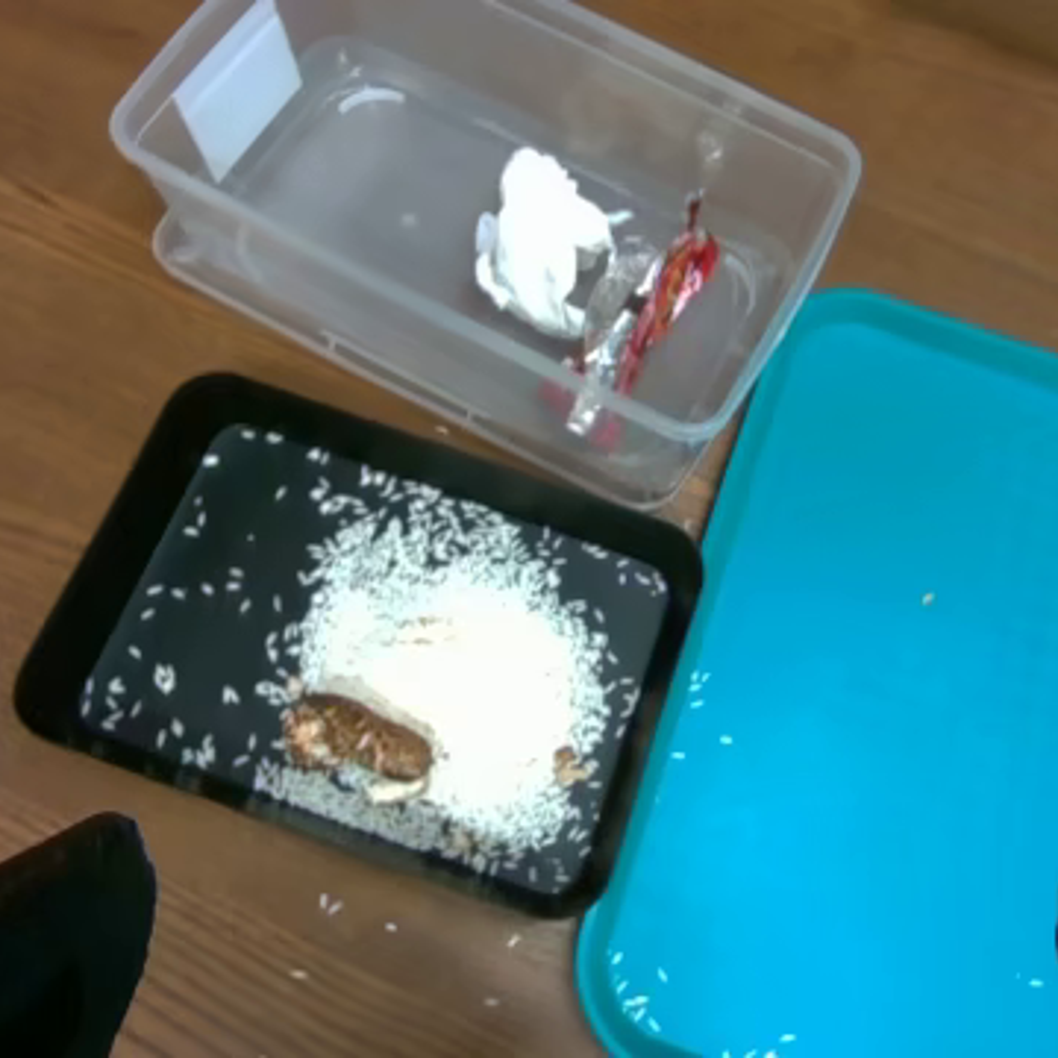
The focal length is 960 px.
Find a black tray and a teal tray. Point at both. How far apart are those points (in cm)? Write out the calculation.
Black tray: pixel (227, 412), depth ≈ 48.2 cm
Teal tray: pixel (983, 665), depth ≈ 48.1 cm
Offset across the image ≈ 40.3 cm
Depth offset = 48.2 - 48.1 = 0.1 cm
Straight-line distance = √(offset across the image² + depth offset²) = √(40.3² + 0.1²) = 40.3 cm
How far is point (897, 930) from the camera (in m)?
0.44
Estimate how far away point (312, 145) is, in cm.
53.9
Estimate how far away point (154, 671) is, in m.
0.44
